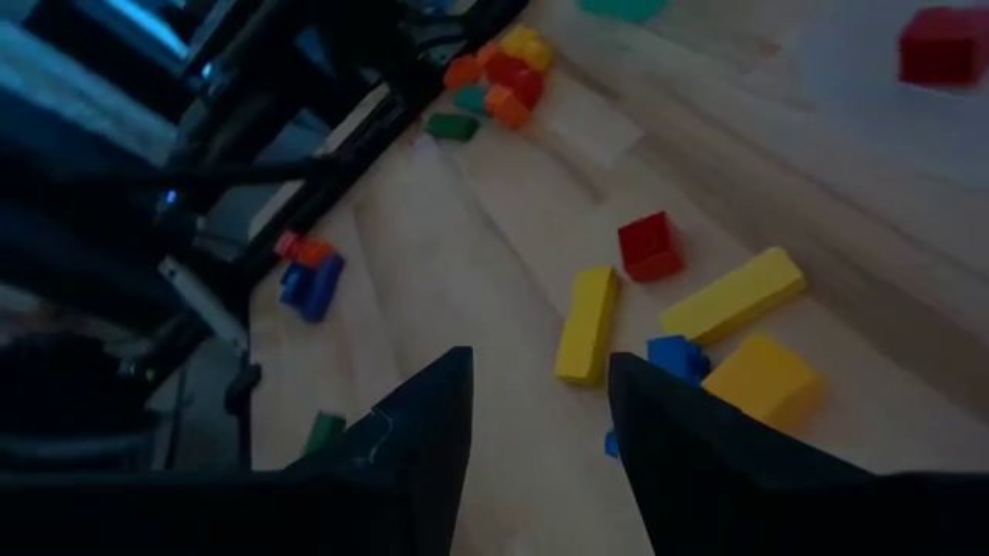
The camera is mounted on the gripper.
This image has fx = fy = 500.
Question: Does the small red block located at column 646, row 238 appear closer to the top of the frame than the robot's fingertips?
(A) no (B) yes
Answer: B

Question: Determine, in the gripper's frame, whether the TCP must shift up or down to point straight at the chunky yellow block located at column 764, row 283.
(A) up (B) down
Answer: B

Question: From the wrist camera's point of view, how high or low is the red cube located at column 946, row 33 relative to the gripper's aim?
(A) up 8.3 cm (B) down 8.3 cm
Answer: A

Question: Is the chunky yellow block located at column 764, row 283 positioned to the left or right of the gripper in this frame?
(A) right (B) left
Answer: A

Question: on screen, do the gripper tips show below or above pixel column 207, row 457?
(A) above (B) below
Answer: A

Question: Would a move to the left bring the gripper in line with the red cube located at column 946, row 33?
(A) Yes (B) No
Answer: B

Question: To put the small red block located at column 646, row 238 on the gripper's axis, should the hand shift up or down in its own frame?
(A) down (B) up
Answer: A

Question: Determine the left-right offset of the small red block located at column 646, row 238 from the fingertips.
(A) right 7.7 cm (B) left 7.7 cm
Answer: A

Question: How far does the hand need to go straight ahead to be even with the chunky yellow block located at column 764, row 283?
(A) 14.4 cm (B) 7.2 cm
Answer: A

